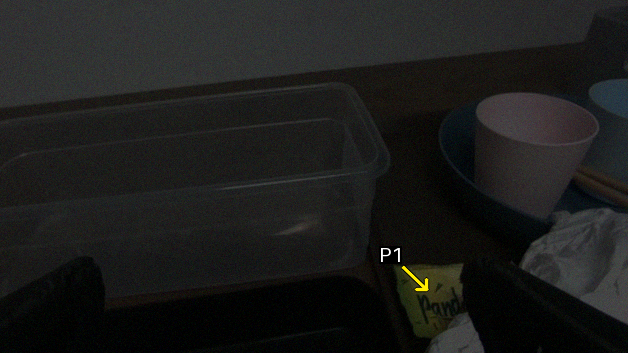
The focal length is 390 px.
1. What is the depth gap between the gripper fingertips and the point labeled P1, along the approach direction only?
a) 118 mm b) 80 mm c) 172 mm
a
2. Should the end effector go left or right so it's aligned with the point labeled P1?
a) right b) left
a
